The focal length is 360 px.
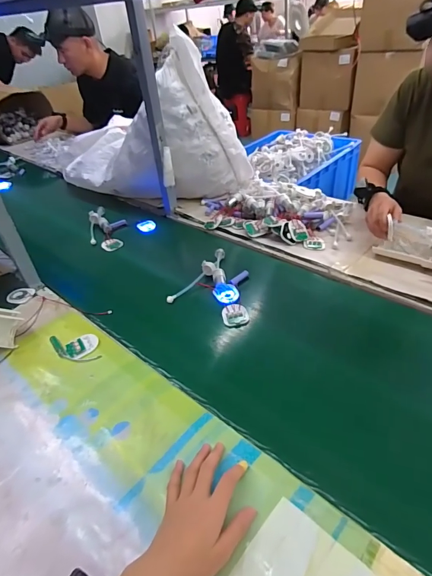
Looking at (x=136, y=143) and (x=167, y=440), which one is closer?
(x=167, y=440)

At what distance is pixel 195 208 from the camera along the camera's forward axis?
1110 millimetres

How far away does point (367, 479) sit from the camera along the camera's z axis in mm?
503

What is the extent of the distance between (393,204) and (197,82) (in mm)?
600

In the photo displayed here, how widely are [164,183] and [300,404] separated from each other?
2.438 feet

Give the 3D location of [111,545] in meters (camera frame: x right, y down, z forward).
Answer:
(-0.123, 0.303, 0.425)

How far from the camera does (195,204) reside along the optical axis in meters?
1.131

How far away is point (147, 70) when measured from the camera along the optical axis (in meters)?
0.874

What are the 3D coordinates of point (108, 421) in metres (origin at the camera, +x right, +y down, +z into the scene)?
(-0.163, 0.203, 0.549)

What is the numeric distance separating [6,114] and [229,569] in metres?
2.293

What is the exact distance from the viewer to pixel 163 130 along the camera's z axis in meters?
0.968

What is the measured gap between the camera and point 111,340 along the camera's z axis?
680mm

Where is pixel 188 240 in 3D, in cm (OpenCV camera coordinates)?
(-9.2, -15.7, 120.1)

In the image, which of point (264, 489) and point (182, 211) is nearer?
point (264, 489)

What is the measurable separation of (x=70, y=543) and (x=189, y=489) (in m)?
0.160

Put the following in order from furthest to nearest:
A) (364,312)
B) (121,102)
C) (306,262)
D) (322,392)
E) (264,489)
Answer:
(121,102), (306,262), (364,312), (322,392), (264,489)

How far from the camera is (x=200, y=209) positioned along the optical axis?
1106mm

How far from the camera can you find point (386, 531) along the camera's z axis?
0.472 metres

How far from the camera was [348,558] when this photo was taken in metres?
0.379

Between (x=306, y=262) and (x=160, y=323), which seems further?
(x=306, y=262)

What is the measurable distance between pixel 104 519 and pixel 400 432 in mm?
416

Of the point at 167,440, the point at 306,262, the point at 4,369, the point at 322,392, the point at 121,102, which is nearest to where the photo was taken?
the point at 167,440

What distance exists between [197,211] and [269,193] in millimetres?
222
